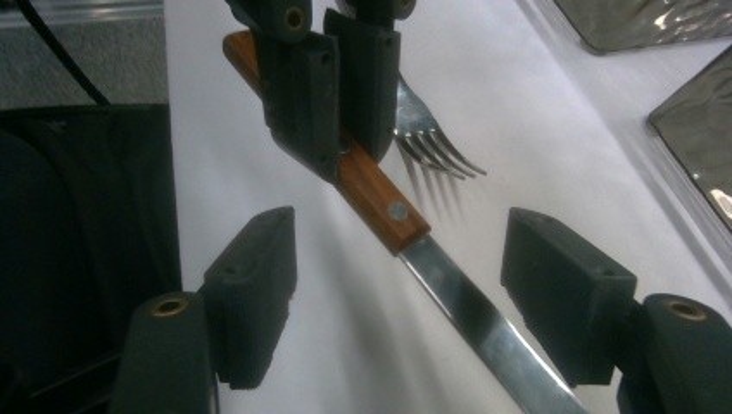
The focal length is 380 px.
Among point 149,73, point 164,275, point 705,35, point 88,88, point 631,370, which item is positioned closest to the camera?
point 631,370

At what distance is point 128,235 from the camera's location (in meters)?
0.191

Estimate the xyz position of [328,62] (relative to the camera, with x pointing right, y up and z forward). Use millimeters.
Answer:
(-9, 35, 90)

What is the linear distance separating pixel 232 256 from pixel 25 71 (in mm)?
1233

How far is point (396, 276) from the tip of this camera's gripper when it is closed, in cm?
4.2

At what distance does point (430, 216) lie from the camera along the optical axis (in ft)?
0.537

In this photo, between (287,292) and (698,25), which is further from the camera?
(698,25)

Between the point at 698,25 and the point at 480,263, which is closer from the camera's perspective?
the point at 480,263

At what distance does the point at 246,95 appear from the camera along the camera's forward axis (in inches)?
7.04

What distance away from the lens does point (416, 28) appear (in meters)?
0.218

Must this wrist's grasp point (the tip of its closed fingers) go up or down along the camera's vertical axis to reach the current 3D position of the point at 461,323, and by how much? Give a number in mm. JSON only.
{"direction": "down", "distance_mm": 24}

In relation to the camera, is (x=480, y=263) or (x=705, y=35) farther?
(x=705, y=35)

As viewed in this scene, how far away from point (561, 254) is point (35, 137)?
28.3 centimetres

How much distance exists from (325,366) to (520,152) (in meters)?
0.136

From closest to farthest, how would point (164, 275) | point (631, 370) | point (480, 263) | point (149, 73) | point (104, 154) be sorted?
point (631, 370) < point (480, 263) < point (164, 275) < point (104, 154) < point (149, 73)

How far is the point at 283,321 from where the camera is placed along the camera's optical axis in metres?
0.085

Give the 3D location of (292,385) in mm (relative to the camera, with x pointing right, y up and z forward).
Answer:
(-25, -60, 127)

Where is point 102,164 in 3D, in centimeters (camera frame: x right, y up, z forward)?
(-15.0, 2.4, 21.2)

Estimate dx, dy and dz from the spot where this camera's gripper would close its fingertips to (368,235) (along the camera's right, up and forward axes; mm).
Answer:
(-8, -5, 43)

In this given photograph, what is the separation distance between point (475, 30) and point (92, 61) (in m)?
1.115

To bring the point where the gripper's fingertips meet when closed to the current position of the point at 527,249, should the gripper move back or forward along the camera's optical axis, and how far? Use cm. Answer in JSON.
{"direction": "back", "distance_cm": 2.5}

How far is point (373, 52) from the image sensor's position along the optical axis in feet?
0.338

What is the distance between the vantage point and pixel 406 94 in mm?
191

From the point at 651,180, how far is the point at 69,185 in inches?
11.97

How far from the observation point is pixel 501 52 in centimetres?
21.9

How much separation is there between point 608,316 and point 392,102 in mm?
78

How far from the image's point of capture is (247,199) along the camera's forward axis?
15.5cm
